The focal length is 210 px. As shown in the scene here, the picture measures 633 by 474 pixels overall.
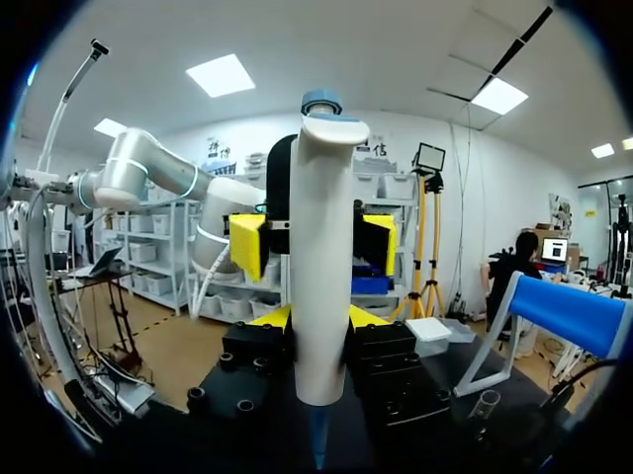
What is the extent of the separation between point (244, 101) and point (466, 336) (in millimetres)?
2863

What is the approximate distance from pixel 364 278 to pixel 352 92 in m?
1.978

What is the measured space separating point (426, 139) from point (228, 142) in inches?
102.70

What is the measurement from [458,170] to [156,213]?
4323 millimetres

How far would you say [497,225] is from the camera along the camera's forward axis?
2.140 meters

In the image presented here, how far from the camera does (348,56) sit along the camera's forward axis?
4.492ft

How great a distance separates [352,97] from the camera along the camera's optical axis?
6.720ft

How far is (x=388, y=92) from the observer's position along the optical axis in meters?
1.867

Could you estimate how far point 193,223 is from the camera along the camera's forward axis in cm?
195.0

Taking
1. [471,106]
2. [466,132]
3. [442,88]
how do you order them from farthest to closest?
1. [466,132]
2. [471,106]
3. [442,88]

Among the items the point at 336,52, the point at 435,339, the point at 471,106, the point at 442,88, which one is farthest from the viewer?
the point at 471,106

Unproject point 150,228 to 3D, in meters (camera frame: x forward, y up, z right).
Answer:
(2.260, 0.035, -2.436)

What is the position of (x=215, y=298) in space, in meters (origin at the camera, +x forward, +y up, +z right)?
(1.918, -0.714, -1.114)

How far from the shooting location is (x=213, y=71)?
140.5 centimetres

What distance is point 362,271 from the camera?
7.211 feet

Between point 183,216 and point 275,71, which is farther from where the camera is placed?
point 183,216

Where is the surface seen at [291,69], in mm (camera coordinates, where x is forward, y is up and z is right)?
(1575, 1577, -289)

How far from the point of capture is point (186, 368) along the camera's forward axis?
1.102 metres

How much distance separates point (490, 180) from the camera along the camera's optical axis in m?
2.152

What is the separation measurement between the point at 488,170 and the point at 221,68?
11.453ft

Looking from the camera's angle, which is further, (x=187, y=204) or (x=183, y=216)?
(x=183, y=216)

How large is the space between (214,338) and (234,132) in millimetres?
2527
